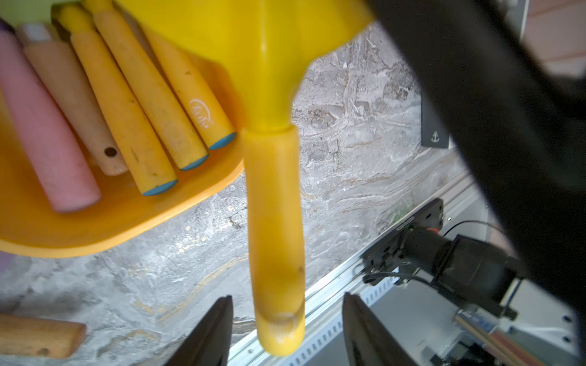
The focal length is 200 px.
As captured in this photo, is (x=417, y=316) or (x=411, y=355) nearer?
(x=417, y=316)

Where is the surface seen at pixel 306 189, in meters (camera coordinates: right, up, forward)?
(0.024, -0.003, 0.259)

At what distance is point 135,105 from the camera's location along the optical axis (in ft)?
0.455

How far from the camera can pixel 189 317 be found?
9.14 inches

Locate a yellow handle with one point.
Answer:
(274, 206)

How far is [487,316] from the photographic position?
0.257 m

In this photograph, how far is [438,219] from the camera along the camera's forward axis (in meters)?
0.402

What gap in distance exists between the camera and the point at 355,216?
31.0cm

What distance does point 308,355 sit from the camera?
1.114 feet

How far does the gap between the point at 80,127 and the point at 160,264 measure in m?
0.130

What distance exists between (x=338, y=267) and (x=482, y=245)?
0.641 feet

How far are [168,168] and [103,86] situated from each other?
2.38 inches

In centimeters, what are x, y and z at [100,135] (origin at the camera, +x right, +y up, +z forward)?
(-12.2, 3.2, 13.4)

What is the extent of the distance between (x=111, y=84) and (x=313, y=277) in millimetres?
296

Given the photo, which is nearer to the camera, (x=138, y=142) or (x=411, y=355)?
(x=138, y=142)

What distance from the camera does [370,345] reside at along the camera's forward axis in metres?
0.065

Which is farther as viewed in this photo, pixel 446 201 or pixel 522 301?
pixel 446 201

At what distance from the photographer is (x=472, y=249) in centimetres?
27.8
